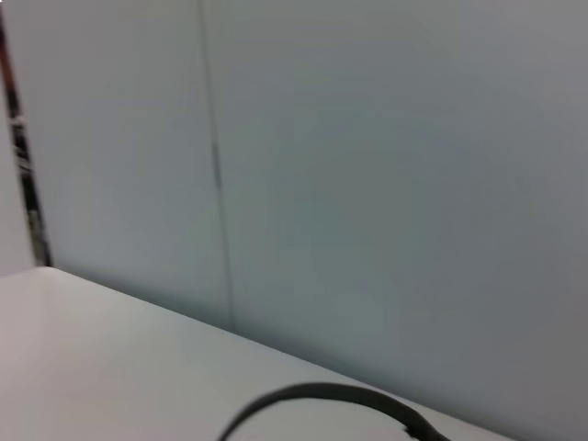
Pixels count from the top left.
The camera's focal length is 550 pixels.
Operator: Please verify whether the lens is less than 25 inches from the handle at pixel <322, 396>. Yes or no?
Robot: yes
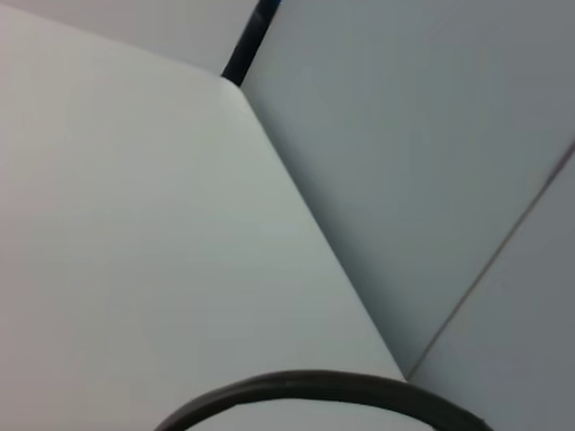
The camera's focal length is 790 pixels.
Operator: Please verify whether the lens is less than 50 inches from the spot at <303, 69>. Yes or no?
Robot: yes
